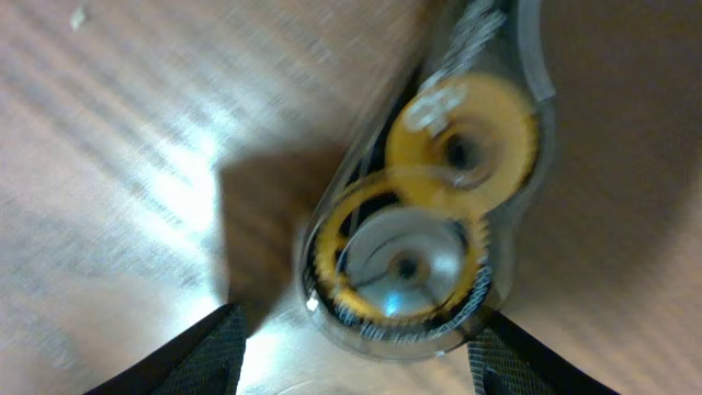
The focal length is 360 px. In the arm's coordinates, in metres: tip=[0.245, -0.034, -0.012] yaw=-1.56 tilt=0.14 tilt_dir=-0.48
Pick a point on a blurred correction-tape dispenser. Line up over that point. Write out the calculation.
Blurred correction-tape dispenser: at (422, 219)
Going straight down, the gripper lands at: (350, 324)
Offset right in the picture ≈ 0.015 m
Offset up in the picture ≈ 0.034 m
Picture right, in the arm's axes = (cos(yaw), sin(yaw)) = (cos(-1.56), sin(-1.56)) = (0.011, -1.000)
Picture up, in the arm's axes = (-sin(yaw), cos(yaw)) = (1.000, 0.011)
Move = offset right * picture right + offset up * picture up = 0.015 * (0.011, -1.000) + 0.034 * (1.000, 0.011) = (0.034, -0.015) m
Goal = tip + move = (0.245, -0.034) + (0.034, -0.015) = (0.279, -0.049) m
Distance to move = sqrt(0.034^2 + (-0.015)^2) = 0.037 m
Already lined up (within 0.02 m)? 0.037 >= 0.02, so no
